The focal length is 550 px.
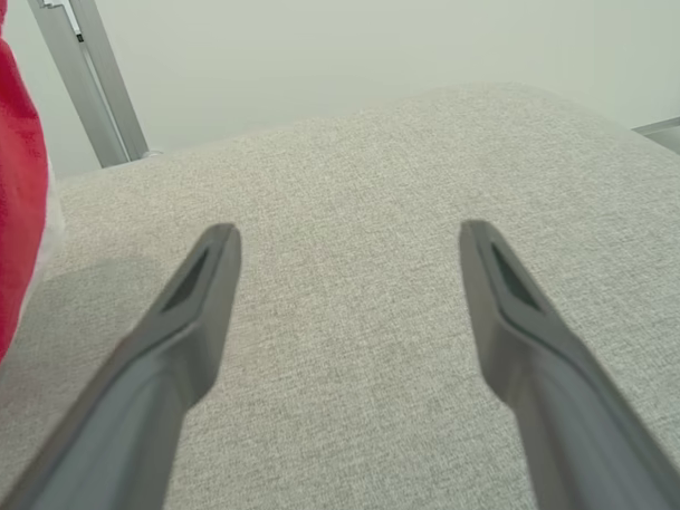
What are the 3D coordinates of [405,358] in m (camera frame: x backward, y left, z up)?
(-0.254, -0.029, -0.046)

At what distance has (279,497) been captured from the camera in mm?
213

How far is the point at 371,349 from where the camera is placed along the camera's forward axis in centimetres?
25.9

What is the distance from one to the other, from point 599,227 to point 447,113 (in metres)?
0.19

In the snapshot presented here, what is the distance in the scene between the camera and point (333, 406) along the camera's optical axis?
239 millimetres

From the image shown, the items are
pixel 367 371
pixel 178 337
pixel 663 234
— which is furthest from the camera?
pixel 663 234

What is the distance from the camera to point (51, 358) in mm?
273

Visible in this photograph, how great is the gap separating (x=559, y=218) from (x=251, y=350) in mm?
192

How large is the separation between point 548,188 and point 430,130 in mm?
115

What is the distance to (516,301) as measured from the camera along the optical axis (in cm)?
9.0

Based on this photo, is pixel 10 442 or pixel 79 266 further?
pixel 79 266

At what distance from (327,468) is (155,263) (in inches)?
6.45

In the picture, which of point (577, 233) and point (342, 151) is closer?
point (577, 233)

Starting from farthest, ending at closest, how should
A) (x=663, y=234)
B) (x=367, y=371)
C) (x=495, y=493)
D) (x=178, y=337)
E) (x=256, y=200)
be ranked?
(x=256, y=200)
(x=663, y=234)
(x=367, y=371)
(x=495, y=493)
(x=178, y=337)

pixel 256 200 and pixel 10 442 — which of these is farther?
pixel 256 200

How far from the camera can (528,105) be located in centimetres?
45.3

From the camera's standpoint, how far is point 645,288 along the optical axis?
27.5 centimetres

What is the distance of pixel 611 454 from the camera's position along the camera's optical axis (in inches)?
2.64

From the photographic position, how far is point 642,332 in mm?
256

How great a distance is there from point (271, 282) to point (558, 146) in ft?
0.76

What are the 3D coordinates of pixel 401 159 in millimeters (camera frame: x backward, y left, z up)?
(-395, -45, 70)

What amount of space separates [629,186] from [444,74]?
1.586 feet

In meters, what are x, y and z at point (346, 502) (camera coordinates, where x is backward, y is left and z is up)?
(-0.210, -0.002, -0.089)
